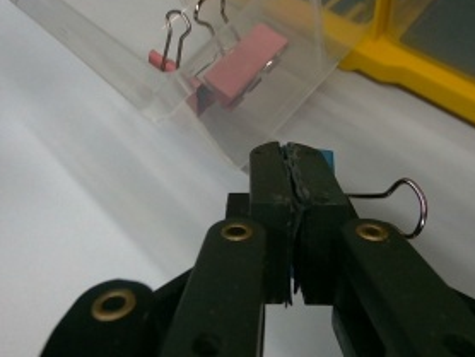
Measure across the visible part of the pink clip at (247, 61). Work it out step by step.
Physical span ≈ 3.3 cm
Opposite edges: (216, 93), (276, 33)
Span in pixels = √((276 − 216)² + (93 − 33)²) = 85 px
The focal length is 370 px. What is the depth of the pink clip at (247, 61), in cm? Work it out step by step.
Depth = focal length × physical span / span in pixels = 370 × 3.3 / 85 = 14.4 cm
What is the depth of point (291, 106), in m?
0.185
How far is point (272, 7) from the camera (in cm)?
12.8
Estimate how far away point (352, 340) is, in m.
0.066
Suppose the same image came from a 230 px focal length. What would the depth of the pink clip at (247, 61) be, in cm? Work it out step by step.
Depth = focal length × physical span / span in pixels = 230 × 3.3 / 85 = 8.9 cm
